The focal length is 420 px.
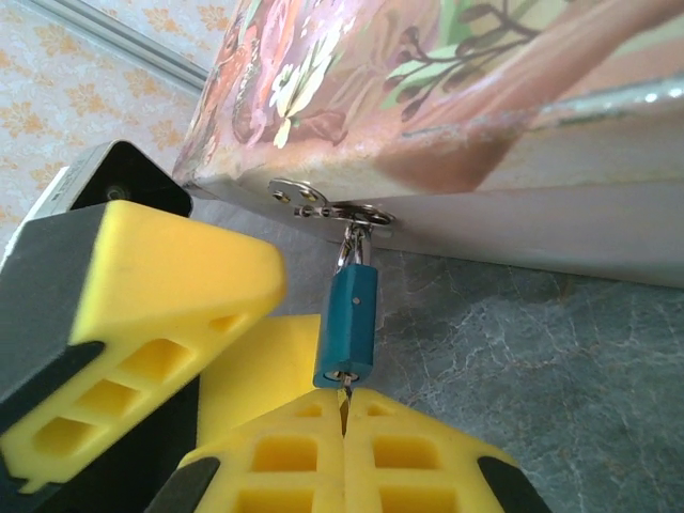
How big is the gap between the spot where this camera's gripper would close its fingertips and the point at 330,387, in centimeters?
0.7

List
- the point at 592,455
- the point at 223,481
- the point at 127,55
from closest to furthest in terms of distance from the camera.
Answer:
the point at 223,481 → the point at 592,455 → the point at 127,55

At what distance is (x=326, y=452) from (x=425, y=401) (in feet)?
0.302

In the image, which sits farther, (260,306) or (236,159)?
(236,159)

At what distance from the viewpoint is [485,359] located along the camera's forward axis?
5.35 inches

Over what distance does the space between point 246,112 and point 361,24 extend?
56 millimetres

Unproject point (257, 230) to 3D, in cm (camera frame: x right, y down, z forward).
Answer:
(-7.0, -1.8, 32.9)

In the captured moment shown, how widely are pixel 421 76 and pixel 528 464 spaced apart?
10.8 centimetres

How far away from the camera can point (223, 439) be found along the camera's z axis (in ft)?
0.229

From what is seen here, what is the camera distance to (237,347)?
0.133m

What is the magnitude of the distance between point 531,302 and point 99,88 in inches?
29.80

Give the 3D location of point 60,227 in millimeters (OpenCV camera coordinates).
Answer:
(-63, -6, 91)

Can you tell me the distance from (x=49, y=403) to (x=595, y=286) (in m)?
0.129

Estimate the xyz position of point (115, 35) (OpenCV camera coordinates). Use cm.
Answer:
(-37.2, -35.1, 66.8)

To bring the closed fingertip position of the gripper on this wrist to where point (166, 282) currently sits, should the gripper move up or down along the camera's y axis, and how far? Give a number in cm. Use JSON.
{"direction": "up", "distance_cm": 3.0}

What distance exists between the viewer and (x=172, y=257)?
3.22 inches

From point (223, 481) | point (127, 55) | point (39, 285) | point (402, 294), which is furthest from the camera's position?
point (127, 55)

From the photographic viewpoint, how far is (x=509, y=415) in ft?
0.407

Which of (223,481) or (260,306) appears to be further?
(260,306)

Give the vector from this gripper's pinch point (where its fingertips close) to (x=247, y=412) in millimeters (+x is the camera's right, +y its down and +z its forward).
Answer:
(-28, 10, 24)

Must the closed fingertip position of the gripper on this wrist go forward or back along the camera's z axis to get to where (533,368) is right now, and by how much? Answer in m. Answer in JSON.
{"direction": "forward", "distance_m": 0.029}

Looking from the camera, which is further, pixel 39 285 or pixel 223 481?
pixel 39 285

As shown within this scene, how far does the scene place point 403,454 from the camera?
73mm

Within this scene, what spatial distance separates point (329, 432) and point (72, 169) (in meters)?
0.143

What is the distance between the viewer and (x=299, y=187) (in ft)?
0.323

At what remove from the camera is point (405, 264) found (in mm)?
180

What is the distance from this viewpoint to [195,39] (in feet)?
2.216
